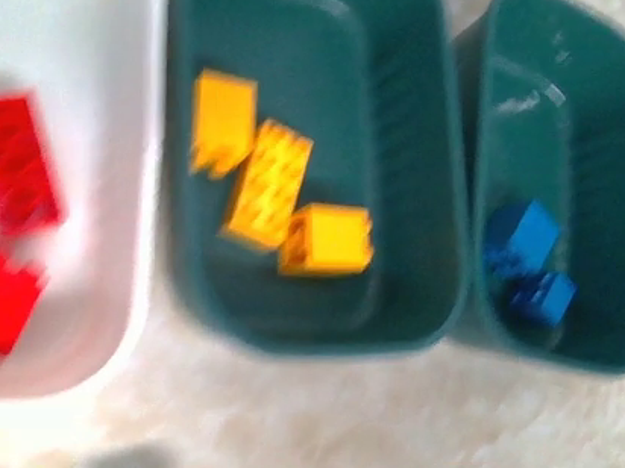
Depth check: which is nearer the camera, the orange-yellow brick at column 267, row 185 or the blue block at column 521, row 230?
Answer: Pretty sure it's the orange-yellow brick.
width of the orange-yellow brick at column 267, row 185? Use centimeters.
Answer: Around 3.4 cm across.
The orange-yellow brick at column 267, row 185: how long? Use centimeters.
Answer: About 6.9 cm.
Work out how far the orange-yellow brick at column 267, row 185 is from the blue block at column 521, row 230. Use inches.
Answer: Roughly 7.2 in.
